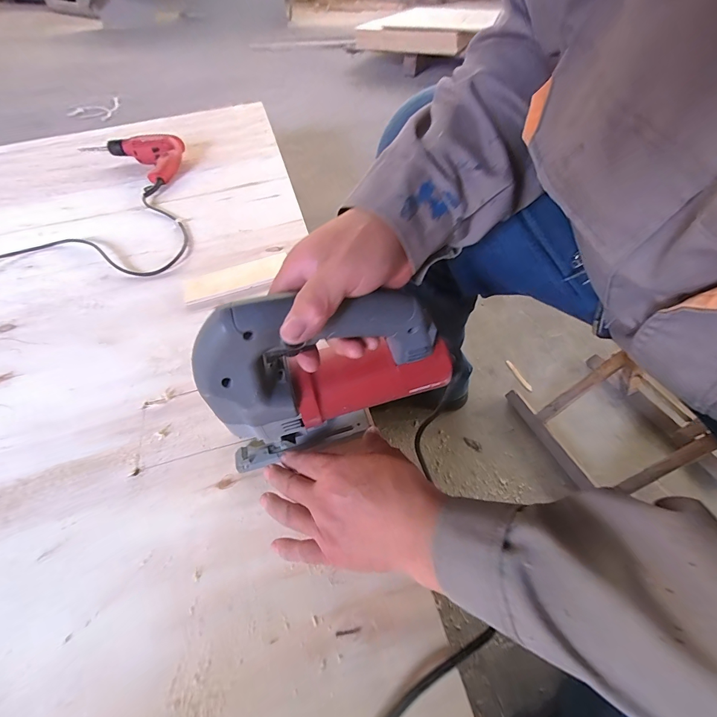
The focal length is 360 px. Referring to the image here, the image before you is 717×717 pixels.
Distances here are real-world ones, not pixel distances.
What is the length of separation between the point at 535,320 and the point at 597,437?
310 millimetres

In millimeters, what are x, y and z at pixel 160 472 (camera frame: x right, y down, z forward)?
(-224, 130, 403)

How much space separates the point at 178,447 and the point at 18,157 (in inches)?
48.56

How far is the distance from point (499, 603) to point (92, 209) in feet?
3.431

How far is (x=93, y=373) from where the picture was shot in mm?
505

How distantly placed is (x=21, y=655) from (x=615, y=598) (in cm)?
46.5

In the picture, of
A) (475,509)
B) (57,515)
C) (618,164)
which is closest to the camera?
(618,164)

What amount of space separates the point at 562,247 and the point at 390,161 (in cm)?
20.3

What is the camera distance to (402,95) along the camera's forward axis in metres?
2.039

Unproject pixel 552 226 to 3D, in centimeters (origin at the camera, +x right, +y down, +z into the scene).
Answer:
(19.4, -13.2, 35.5)

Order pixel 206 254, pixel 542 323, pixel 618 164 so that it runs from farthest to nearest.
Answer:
pixel 542 323 → pixel 206 254 → pixel 618 164

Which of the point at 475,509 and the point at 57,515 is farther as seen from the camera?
the point at 57,515

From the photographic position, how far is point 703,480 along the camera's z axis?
62.7cm

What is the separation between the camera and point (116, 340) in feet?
1.797

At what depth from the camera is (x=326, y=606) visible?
0.317 metres

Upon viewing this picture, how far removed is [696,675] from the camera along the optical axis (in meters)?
0.140

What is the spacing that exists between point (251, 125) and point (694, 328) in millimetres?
1223

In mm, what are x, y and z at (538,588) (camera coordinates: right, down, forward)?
(98, 126, 194)

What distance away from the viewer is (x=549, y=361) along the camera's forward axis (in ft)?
2.624

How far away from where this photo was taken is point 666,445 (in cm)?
63.6

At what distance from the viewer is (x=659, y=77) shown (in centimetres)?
16.7

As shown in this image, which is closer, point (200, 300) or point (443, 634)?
point (443, 634)

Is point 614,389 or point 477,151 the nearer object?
point 477,151
